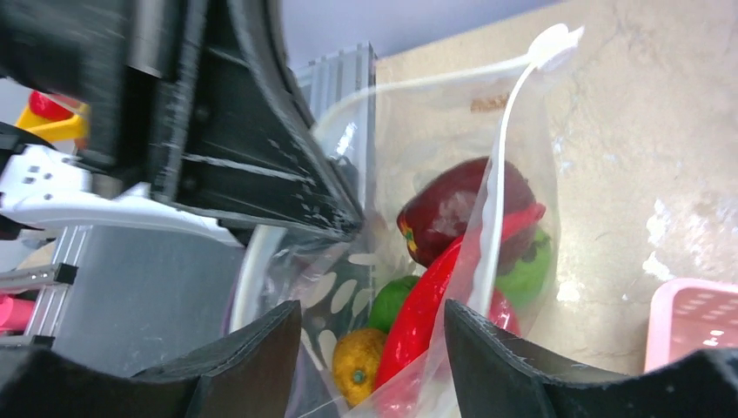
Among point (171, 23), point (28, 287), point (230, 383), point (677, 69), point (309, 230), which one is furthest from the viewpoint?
point (28, 287)

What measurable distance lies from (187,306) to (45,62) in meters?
0.417

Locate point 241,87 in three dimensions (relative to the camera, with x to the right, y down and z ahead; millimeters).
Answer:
(-50, -47, 140)

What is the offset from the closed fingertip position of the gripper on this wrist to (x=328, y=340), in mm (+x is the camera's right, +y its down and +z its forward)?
(-30, 50, 109)

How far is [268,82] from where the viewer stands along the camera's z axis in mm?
134

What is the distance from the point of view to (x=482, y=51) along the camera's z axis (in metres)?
0.457

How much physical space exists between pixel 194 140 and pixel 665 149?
38.1 centimetres

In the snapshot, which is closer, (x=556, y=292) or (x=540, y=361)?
(x=540, y=361)

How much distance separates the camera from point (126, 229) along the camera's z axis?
0.595m

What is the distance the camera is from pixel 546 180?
0.361 metres

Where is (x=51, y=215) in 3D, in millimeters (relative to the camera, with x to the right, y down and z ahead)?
(-276, 1, 318)

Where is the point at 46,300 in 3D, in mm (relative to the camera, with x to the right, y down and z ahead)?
(-527, 138, 597)

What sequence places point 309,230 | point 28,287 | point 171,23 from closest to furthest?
point 171,23 → point 309,230 → point 28,287

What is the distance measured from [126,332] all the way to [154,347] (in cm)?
6.4

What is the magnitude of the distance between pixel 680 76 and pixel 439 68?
248mm

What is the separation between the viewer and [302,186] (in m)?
0.162

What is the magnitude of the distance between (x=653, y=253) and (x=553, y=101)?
0.590 feet

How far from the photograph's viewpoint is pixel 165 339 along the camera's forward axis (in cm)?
47.6

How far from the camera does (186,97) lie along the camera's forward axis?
13.1 centimetres

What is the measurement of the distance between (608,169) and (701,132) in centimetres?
7.8

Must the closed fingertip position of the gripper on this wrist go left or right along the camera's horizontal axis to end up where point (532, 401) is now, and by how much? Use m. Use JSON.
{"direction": "right", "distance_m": 0.029}

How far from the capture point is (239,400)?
7.7 cm

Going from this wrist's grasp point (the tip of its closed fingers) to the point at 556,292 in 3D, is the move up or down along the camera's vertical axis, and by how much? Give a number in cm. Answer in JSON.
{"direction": "down", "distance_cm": 3.2}

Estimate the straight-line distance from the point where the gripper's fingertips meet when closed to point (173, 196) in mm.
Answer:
88

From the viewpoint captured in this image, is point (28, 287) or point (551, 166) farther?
point (28, 287)

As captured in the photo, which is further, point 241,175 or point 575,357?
point 575,357

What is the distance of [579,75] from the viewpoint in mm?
395
